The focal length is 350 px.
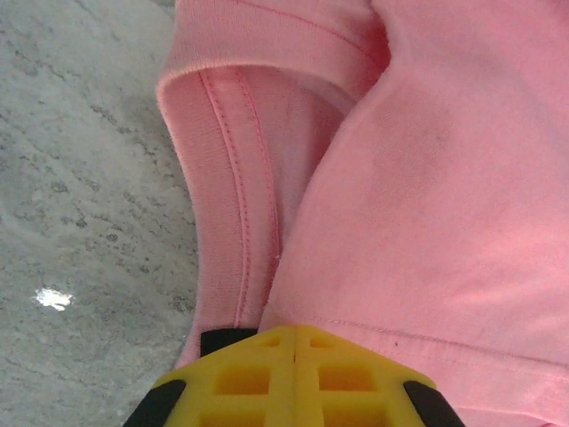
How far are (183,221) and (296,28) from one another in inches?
2.28

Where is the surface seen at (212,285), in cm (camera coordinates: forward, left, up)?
(10.0, 2.2, -2.0)

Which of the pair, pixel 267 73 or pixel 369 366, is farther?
pixel 267 73

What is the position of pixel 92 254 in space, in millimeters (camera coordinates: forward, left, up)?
(92, 52, -11)

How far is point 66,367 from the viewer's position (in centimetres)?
9.7

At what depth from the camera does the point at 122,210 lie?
0.092 m

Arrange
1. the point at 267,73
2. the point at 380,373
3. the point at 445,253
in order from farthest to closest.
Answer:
the point at 445,253 → the point at 267,73 → the point at 380,373

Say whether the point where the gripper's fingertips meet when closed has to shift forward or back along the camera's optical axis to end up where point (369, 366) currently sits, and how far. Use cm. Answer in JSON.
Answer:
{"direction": "back", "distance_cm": 2.4}

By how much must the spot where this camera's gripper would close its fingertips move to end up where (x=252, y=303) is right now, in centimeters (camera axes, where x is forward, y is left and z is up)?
(1.0, 1.2, 0.9)

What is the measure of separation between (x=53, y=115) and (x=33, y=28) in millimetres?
19

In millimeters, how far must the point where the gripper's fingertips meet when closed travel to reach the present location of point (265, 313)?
13

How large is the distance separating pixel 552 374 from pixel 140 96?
0.180m

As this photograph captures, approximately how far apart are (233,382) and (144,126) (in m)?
0.065

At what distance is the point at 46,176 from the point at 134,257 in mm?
29

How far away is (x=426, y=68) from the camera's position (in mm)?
87

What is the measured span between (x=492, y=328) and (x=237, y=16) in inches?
5.15

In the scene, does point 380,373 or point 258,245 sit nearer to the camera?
point 380,373

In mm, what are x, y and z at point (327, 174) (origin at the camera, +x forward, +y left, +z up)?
(93, -10, 10)

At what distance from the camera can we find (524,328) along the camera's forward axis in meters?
0.130

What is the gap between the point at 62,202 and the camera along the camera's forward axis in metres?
0.088

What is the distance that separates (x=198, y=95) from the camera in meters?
0.086

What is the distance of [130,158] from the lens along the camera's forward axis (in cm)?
9.0

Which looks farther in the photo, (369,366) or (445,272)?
(445,272)

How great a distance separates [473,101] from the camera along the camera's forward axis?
0.306 ft

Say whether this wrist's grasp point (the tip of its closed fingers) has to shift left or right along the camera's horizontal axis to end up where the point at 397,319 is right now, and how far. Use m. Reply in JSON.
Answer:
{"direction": "right", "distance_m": 0.034}

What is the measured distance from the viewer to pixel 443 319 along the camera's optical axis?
0.118m

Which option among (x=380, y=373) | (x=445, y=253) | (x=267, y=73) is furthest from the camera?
(x=445, y=253)
